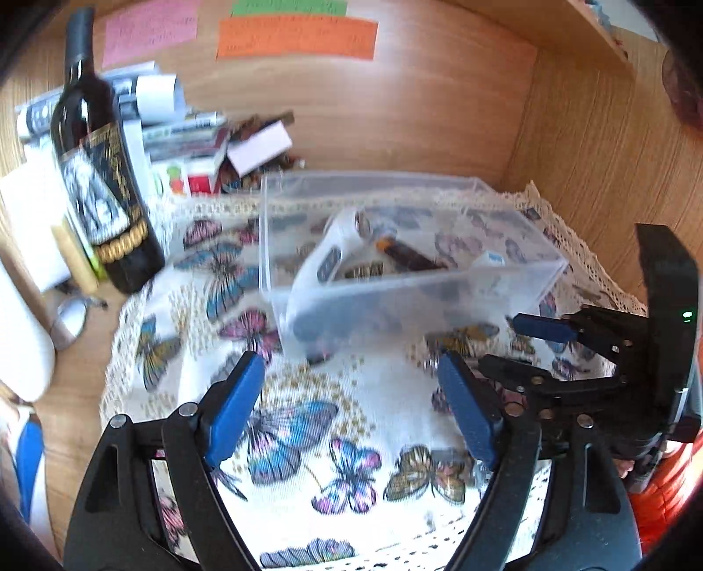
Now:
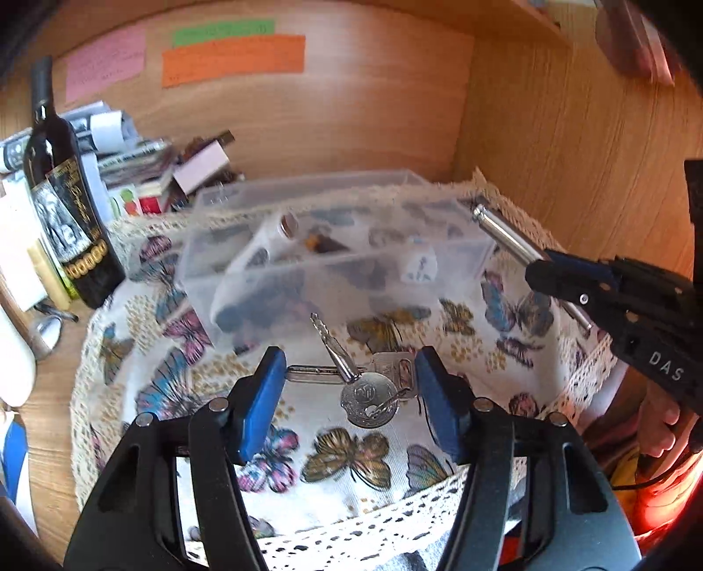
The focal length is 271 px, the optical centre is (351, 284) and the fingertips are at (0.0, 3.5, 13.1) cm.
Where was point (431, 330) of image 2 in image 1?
[500, 347]
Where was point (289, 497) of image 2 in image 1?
[370, 516]
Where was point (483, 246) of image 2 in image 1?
[550, 271]
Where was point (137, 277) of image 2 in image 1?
[183, 265]
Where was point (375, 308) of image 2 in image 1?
[450, 323]
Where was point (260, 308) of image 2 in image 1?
[339, 317]
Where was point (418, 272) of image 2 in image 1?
[489, 290]
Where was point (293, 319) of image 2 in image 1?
[371, 329]
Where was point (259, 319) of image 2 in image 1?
[337, 329]
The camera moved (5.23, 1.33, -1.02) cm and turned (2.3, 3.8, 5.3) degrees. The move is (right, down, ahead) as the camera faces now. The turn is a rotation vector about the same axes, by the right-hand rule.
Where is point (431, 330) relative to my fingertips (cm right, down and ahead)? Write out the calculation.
In image 1: (500, 347)
Lens distortion: too large to triangulate
Depth by eye ≈ 22.2 cm
Right of the camera ≈ 6.8 cm
Down from the camera ≈ 4.0 cm
From the fingertips = (right, down, depth) - fingertips = (6.8, 4.0, 22.2) - (0.0, 3.5, 13.1) = (6.8, 0.5, 9.1) cm
Between the fingers? no
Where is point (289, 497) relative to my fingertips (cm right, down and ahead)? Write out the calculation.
In image 1: (370, 516)
Lens distortion: too large to triangulate
Depth by eye ≈ 11.7 cm
Right of the camera ≈ -3.6 cm
Down from the camera ≈ 12.3 cm
From the fingertips = (right, down, depth) - fingertips = (-3.6, 12.3, 11.7) - (0.0, 3.5, 13.1) = (-3.6, 8.8, -1.4) cm
Between the fingers? no
